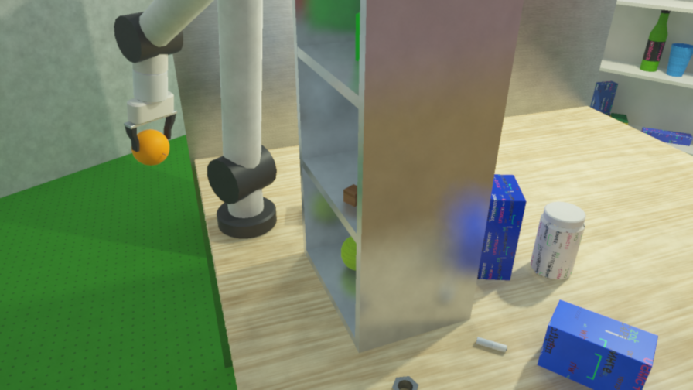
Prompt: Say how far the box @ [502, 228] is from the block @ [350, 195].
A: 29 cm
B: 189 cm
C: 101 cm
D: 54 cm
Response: A

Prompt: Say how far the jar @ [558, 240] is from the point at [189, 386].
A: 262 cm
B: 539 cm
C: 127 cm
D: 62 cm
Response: C

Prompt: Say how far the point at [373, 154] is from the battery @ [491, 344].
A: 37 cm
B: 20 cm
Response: A

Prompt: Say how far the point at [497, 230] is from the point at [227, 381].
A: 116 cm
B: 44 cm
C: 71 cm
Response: A

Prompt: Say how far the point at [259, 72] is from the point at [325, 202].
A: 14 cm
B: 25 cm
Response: B

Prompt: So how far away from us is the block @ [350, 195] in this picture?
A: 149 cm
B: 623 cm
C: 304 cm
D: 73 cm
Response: D

